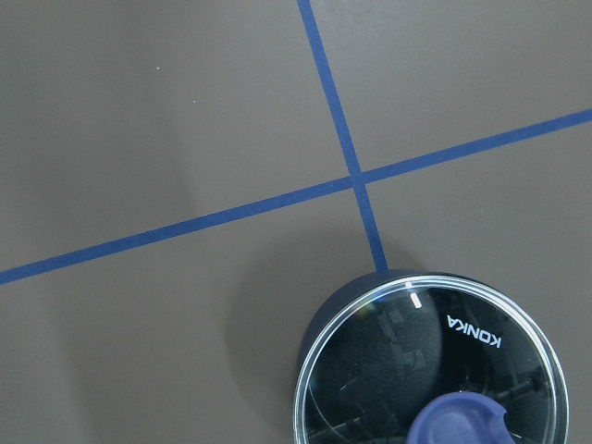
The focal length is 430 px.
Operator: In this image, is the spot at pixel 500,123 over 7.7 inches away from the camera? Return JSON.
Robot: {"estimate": true}
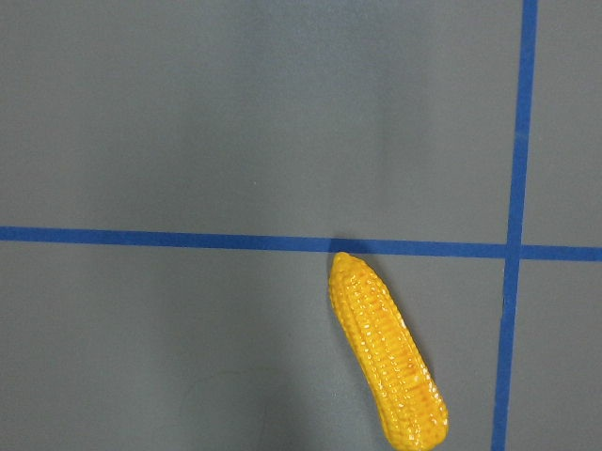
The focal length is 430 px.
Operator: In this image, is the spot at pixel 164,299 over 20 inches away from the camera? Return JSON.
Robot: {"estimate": false}
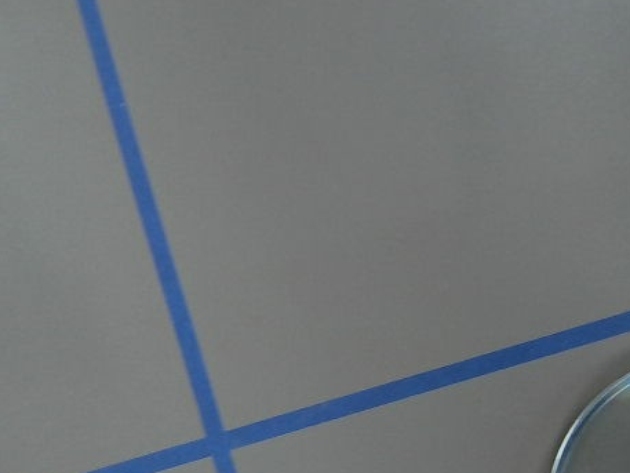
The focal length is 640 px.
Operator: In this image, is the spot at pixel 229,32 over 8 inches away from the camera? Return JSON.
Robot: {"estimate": true}
